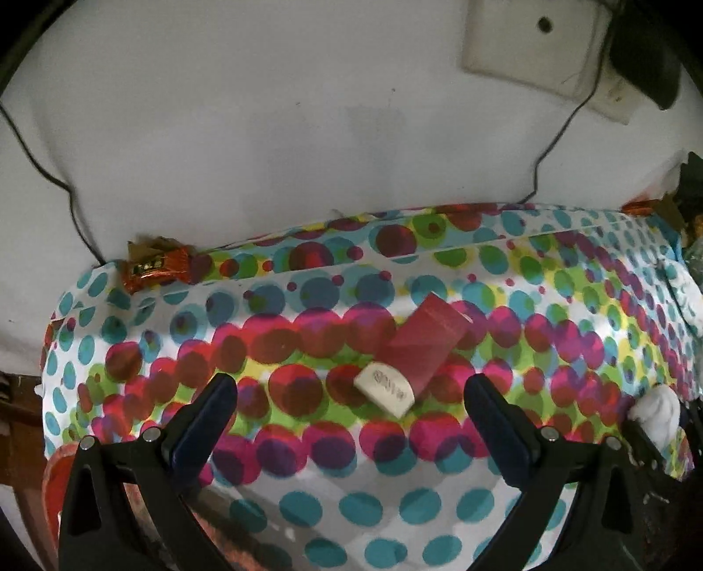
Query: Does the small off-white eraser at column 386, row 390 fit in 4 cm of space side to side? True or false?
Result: true
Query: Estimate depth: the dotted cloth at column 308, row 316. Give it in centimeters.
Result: About 16.7 cm from the camera.
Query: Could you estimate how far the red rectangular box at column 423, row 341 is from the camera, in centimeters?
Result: Roughly 12.8 cm from the viewpoint.
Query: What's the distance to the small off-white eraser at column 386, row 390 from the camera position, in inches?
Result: Roughly 4.7 in.
